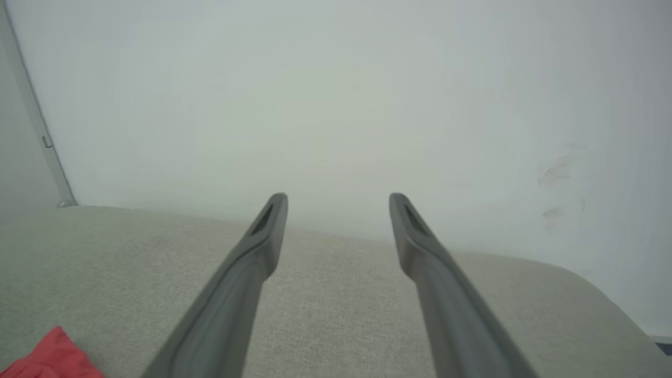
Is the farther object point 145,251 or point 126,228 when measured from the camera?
point 126,228

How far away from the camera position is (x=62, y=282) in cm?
32.8

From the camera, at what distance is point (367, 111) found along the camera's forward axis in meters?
0.55

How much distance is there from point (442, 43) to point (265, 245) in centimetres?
54.4

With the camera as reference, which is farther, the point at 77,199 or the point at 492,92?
the point at 77,199

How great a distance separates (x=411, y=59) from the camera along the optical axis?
503 mm

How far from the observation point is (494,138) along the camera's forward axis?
1.697 ft

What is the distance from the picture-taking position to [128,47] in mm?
624

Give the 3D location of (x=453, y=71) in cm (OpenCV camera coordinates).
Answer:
(22.9, -22.1, 49.4)

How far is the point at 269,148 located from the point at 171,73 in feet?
0.99

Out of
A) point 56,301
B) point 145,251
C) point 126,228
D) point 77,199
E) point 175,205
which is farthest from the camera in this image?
point 77,199

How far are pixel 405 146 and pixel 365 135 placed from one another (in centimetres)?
9.0

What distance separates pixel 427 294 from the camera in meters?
0.07

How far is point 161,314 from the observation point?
0.29m

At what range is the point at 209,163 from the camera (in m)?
0.68

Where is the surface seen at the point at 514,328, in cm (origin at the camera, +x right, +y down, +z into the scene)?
(20.7, 16.6, 28.8)

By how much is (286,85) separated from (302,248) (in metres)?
0.36

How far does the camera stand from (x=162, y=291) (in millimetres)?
320

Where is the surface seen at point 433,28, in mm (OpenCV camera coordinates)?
(186, -294, 479)

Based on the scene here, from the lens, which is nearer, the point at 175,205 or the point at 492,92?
the point at 492,92

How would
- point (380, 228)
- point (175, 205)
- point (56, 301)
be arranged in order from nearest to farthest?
point (56, 301) < point (380, 228) < point (175, 205)

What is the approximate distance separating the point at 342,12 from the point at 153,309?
57.6cm

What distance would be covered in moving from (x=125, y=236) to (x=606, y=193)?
93.6 cm
